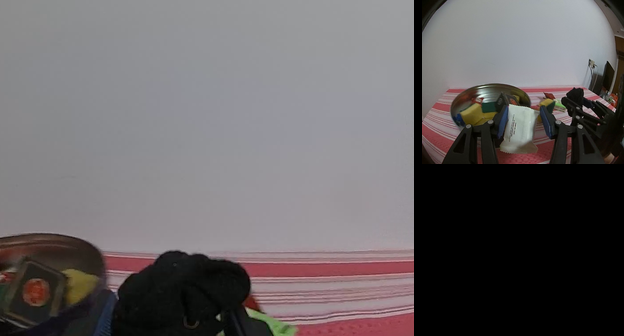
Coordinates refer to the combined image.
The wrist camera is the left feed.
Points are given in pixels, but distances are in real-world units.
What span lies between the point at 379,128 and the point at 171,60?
0.379 metres

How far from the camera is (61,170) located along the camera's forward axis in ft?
1.267

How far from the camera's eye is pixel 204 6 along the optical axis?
35.4cm

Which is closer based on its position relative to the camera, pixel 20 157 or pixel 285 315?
pixel 285 315

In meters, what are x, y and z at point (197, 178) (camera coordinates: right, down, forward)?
(-0.014, 0.017, 0.409)

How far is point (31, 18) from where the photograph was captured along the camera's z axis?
1.108 feet

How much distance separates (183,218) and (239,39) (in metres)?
0.290

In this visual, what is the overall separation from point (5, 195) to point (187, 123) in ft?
1.127

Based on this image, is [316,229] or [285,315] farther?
[316,229]

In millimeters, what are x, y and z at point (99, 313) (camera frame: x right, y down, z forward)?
(-36, 49, 77)

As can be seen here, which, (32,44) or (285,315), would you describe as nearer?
(285,315)

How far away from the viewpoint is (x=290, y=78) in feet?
1.293

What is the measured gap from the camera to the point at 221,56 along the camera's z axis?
1.234ft

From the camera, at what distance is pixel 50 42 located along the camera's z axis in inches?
13.70

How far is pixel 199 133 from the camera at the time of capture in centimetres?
39.7

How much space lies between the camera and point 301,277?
32.2cm

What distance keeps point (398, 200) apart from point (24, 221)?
2.397ft
